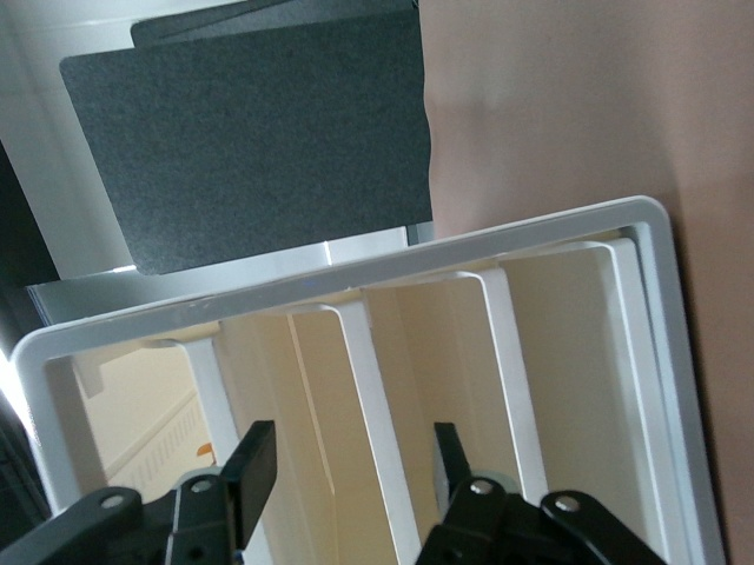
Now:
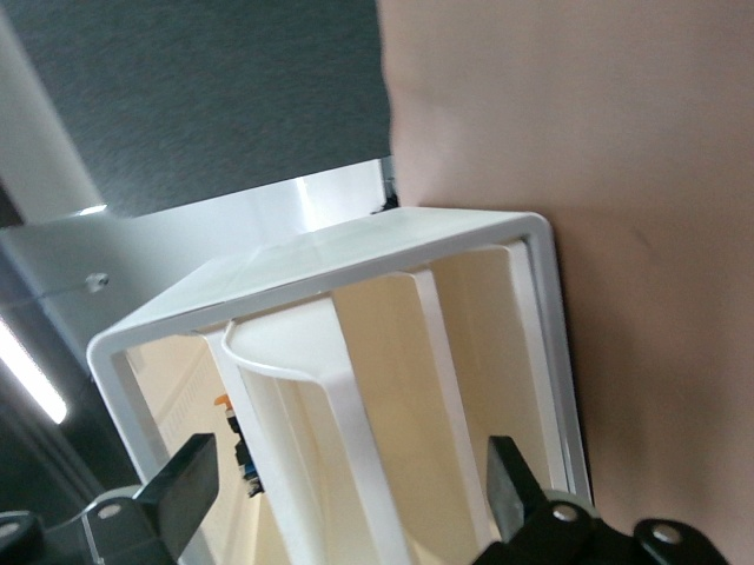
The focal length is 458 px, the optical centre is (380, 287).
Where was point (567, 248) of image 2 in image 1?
[697, 243]
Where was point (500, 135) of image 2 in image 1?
[582, 118]
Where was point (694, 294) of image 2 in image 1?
out of view
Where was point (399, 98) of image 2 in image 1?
[442, 123]
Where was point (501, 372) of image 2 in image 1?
[587, 428]
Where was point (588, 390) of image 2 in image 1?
[737, 454]
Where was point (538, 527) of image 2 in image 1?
on the gripper
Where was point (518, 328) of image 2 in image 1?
[616, 364]
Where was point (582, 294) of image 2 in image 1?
[727, 306]
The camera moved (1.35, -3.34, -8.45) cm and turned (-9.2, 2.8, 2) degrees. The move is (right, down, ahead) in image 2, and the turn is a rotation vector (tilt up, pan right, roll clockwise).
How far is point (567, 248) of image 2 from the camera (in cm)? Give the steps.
Match in image 1: (697, 243)
Lens distortion: small
With the camera's turn undone = (697, 243) rotated by (9.2, -2.8, -2) degrees = (671, 159)
Disparity in x = 671 - 567 = 104 px
Pixels from centre = 671 - 380 = 291 px
Depth = (focal length * move right - pixels from centre * move ahead) / disparity = (458 * 1.35 - 291 * (-8.45)) / 104 = (618.3 - (-2458.95)) / 104 = 3077.25 / 104 = 29.6 cm
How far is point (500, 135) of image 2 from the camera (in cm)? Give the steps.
Match in image 1: (582, 118)
Lens distortion: small
With the camera's turn undone = (582, 118) rotated by (9.2, -2.8, -2) degrees = (563, 26)
Disparity in y = 26 - 135 = -109 px
Pixels from centre = 26 - 287 = -261 px
Depth = (focal length * move down - pixels from centre * move ahead) / disparity = (458 * (-3.34) - (-261) * (-8.45)) / (-109) = (-1529.72 - 2205.45) / (-109) = -3735.17 / (-109) = 34.3 cm
